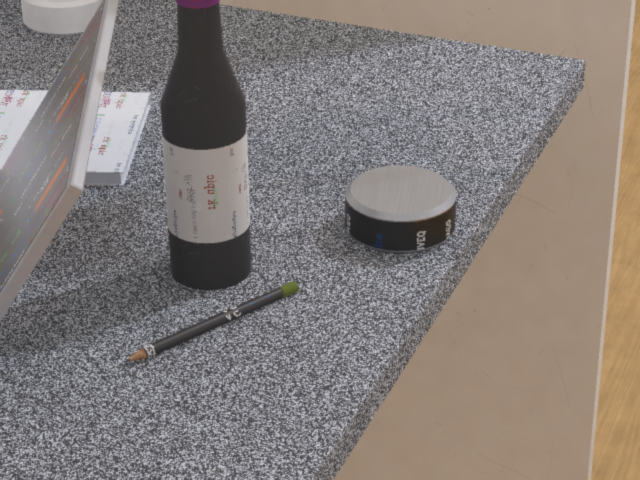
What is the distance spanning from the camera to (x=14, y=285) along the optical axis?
1024mm

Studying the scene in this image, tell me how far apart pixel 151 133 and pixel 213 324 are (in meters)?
0.316

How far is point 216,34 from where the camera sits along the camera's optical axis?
1.136 meters

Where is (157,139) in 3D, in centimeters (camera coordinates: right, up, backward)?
(-13.9, 8.6, -142.5)

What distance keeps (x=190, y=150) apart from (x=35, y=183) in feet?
0.362

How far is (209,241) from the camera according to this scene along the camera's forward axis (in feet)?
3.918

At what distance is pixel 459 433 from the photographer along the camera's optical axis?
79.21 inches

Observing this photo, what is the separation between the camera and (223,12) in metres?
1.664

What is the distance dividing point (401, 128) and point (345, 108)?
6.2cm

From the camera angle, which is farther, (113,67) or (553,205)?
(553,205)

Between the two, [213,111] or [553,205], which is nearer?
[213,111]

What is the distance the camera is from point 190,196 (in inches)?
46.35

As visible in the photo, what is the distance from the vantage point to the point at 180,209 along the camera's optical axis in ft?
3.896

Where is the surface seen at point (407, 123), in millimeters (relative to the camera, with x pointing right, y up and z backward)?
(76, 101, -1447)

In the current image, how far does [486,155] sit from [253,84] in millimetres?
245

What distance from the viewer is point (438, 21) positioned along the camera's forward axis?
1.758 metres

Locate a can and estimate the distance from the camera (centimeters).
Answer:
(400, 209), 124.5 centimeters

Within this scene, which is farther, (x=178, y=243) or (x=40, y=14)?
(x=40, y=14)
